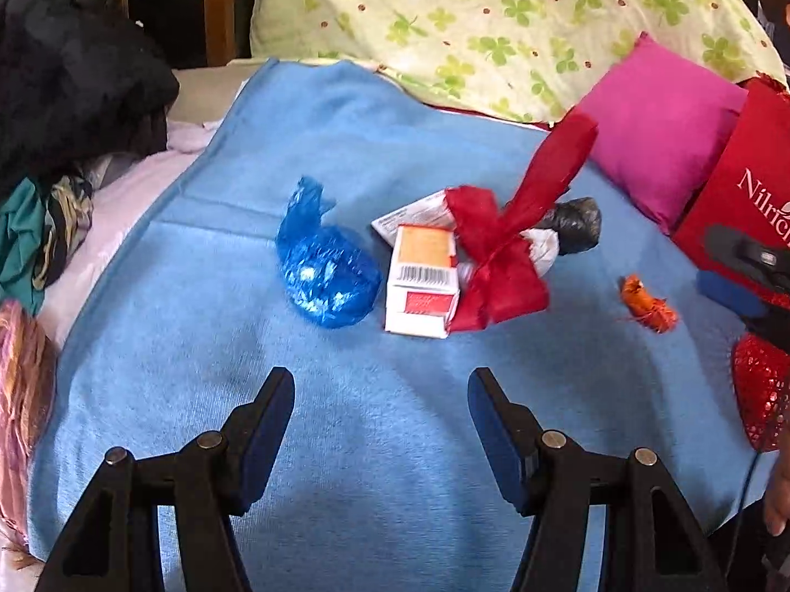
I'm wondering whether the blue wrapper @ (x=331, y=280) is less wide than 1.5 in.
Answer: No.
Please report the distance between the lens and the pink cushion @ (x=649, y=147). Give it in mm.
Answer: I'd say 381 mm.
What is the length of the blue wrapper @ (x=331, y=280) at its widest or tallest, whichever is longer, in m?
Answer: Best guess, 0.089 m.
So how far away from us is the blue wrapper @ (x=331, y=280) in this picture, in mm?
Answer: 210 mm from the camera.
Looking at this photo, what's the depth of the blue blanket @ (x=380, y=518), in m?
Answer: The blue blanket @ (x=380, y=518) sits about 0.152 m away.
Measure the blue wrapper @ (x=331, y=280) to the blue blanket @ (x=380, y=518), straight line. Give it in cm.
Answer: They're about 14.6 cm apart.
